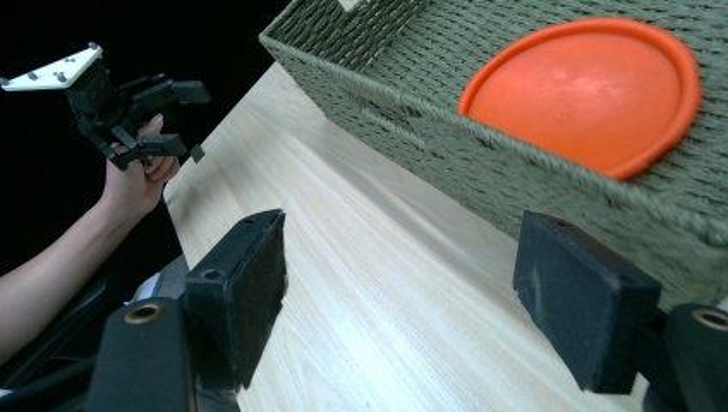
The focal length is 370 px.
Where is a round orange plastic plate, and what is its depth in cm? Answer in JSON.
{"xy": [588, 90], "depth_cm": 25.9}
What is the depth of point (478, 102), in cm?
29.9
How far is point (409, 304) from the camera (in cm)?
27.2
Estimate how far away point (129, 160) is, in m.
0.392
